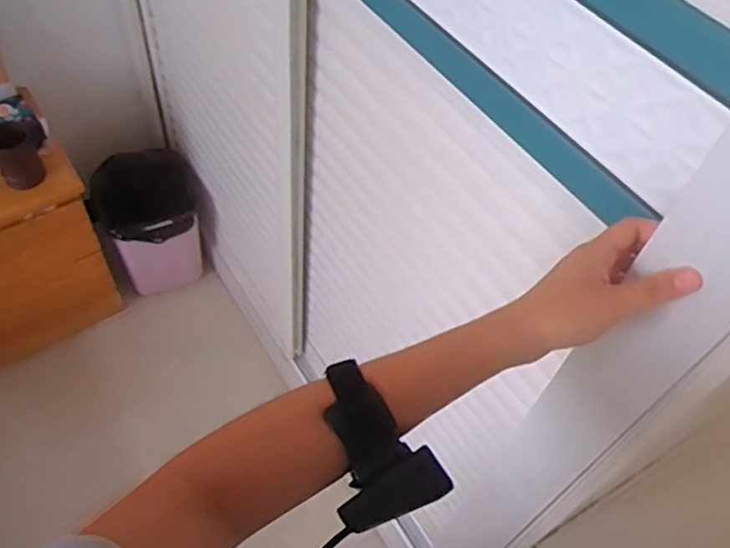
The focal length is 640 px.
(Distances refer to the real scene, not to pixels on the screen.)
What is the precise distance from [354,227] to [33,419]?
1042mm

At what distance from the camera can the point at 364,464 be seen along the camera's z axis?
399 mm

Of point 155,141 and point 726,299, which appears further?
point 155,141

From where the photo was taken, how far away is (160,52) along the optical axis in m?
1.425

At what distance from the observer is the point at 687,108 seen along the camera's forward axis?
17.91 inches

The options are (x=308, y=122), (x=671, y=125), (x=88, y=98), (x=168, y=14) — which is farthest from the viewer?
(x=88, y=98)

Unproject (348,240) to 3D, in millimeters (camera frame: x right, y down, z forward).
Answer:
(-33, -63, 1205)

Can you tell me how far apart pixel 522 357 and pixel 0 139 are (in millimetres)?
1123

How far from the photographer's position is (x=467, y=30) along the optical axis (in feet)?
1.990

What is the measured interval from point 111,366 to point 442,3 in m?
1.383

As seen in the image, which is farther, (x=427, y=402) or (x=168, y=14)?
(x=168, y=14)

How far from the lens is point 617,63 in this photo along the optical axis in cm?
49.4

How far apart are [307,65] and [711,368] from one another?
25.14 inches

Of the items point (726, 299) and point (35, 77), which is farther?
point (35, 77)

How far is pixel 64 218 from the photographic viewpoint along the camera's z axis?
1.321 metres

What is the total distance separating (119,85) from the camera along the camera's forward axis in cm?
151.8

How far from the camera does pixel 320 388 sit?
402mm

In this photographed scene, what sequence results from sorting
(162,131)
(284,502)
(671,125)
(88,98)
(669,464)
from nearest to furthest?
(284,502)
(671,125)
(669,464)
(88,98)
(162,131)

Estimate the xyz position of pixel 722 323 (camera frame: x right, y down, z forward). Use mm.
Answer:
(214, 30, 405)

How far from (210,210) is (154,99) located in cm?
31.4

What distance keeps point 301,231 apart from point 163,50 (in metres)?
0.597

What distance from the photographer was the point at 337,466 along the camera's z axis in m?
0.397

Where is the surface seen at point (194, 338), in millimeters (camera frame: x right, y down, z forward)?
(-470, 177, 1733)
